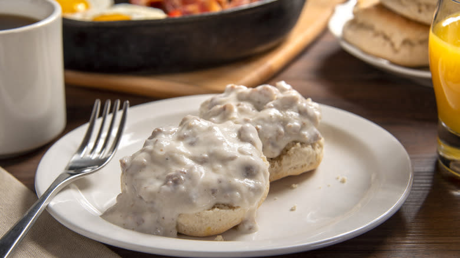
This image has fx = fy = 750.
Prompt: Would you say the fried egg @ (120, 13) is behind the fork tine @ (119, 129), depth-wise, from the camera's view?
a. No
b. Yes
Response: b.

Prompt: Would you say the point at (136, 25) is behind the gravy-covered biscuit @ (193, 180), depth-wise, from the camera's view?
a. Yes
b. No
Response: a.

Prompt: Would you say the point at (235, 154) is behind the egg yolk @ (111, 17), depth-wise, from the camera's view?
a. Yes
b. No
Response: b.

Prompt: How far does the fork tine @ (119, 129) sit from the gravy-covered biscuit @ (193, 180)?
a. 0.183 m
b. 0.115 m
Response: b.

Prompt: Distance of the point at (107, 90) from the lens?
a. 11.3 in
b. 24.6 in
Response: b.

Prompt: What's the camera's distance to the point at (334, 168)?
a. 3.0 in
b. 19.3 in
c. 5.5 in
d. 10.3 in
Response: b.

